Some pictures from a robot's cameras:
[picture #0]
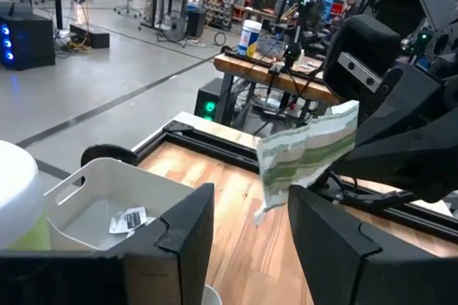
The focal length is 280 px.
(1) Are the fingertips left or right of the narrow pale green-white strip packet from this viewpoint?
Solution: left
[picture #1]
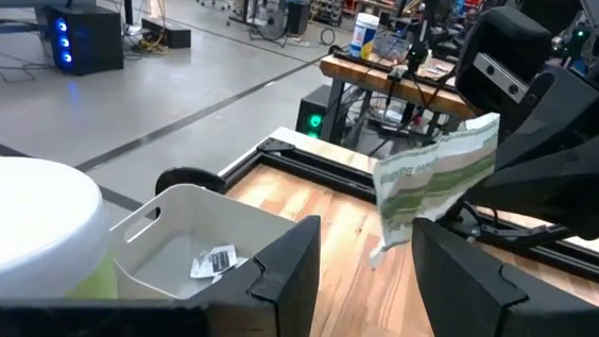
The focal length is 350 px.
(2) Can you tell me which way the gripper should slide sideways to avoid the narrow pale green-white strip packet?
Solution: left
